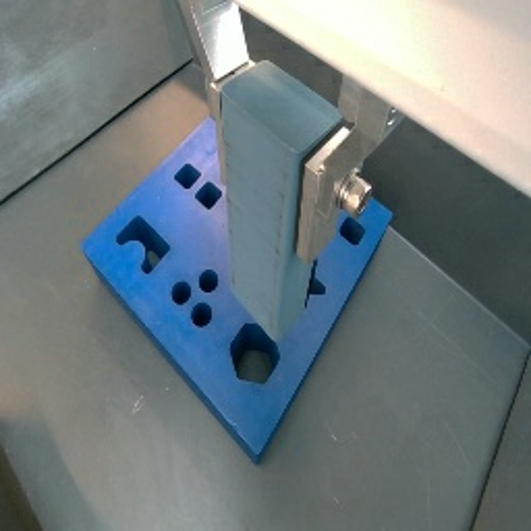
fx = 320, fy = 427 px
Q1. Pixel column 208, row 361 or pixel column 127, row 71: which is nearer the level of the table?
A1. pixel column 127, row 71

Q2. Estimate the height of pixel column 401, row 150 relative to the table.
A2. 65 millimeters

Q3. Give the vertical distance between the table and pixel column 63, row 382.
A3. 0 millimeters

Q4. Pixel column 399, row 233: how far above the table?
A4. 0 millimeters

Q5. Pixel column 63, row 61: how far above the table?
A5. 56 millimeters

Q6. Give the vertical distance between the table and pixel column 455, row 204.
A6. 57 millimeters

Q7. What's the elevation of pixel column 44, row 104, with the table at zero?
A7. 39 millimeters

